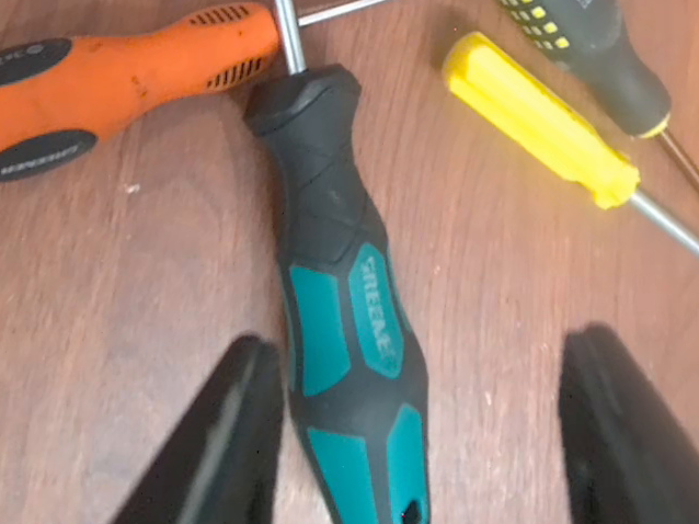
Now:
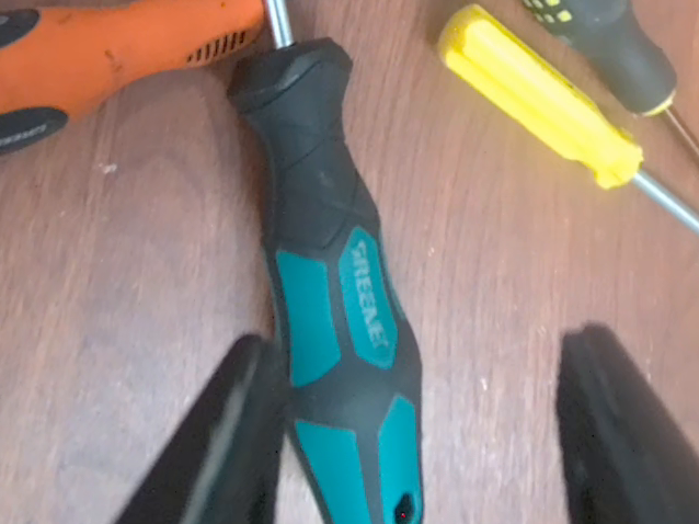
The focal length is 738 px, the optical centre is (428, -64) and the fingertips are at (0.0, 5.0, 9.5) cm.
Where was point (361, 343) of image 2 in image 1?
[370, 354]
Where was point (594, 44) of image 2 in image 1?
[591, 69]
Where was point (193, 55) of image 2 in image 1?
[212, 81]
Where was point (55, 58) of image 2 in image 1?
[86, 84]
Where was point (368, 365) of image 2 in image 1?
[377, 375]
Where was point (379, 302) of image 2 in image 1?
[387, 314]
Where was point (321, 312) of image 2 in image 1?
[332, 324]
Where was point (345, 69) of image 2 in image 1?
[354, 94]
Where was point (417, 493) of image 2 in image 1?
[424, 502]
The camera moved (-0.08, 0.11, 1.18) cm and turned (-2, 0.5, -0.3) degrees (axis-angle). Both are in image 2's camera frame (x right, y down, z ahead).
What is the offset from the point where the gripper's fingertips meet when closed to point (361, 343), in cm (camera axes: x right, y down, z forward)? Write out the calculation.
Match in image 1: (370, 354)
Lens distortion: small, but non-square pixels can throw off triangulation
Depth ≈ 15.6 cm
Right of the camera ≈ -1.4 cm
Down from the camera ≈ 8.0 cm
From the fingertips = (right, down, depth) - fingertips = (-1.4, 8.0, 15.6) - (0.0, 5.0, 9.5) = (-1.4, 3.0, 6.1) cm
Would the fingertips close on that exact spot? no
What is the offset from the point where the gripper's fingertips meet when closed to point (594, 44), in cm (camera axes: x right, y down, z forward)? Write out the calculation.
Match in image 1: (591, 69)
Lens distortion: small, but non-square pixels can throw off triangulation
Depth ≈ 20.3 cm
Right of the camera ≈ 4.6 cm
Down from the camera ≈ 2.8 cm
From the fingertips = (right, down, depth) - fingertips = (4.6, 2.8, 20.3) - (0.0, 5.0, 9.5) = (4.6, -2.2, 10.8) cm
Would the fingertips close on that exact spot? no
